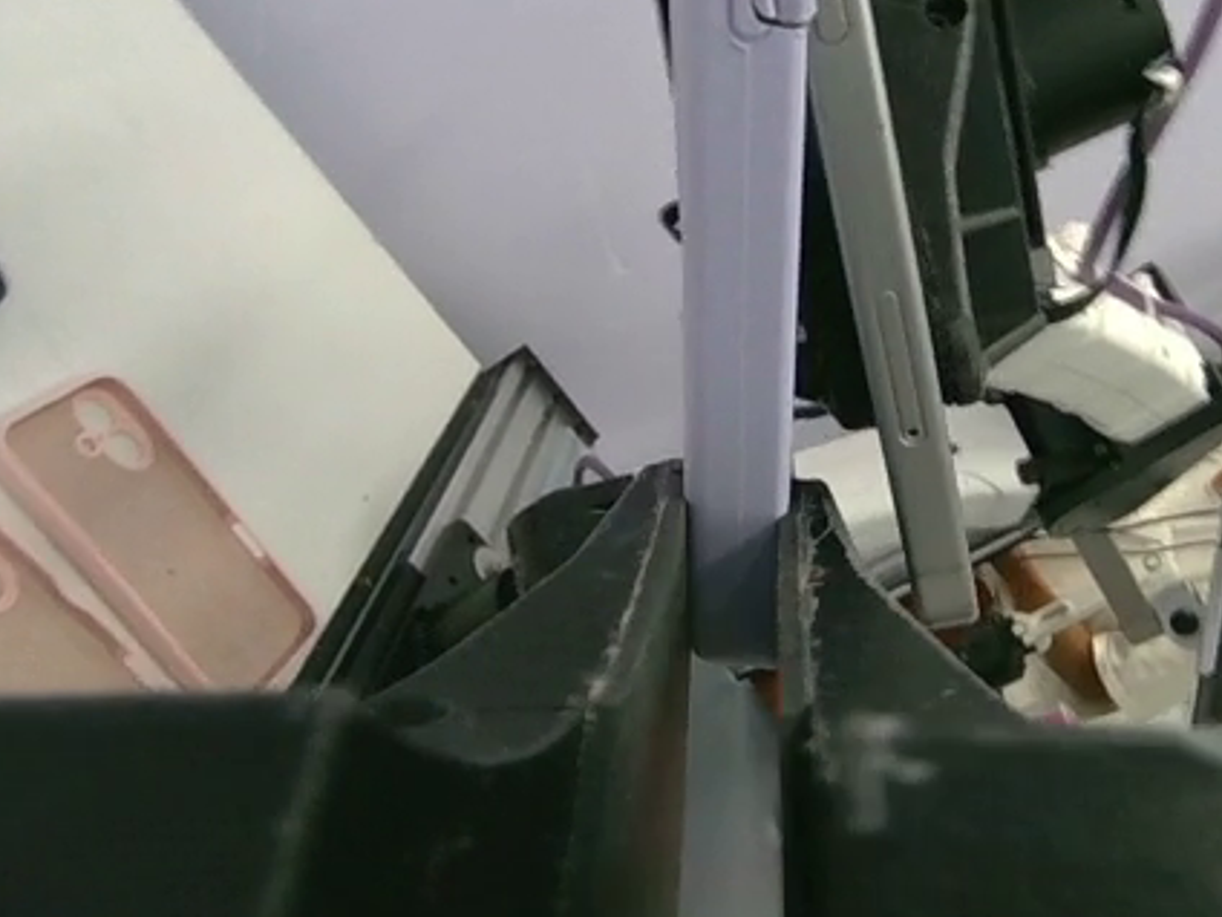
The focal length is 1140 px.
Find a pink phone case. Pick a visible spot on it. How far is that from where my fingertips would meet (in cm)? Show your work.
Where the fingertips would meet: pixel (739, 498), depth ≈ 14.9 cm
Pink phone case: pixel (82, 457), depth ≈ 46.1 cm
Forward = object depth - fingertip depth = 46.1 - 14.9 = 31.2 cm
Right of the fingertips ≈ -28.0 cm
Down from the fingertips ≈ 2.0 cm
Total distance = sqrt(forward^2 + right^2 + down^2) = sqrt(31.2^2 + (-28.0)^2 + 2.0^2) = 42.0 cm
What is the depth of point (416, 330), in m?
0.747
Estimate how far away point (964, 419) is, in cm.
57.2
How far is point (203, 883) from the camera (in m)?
0.032
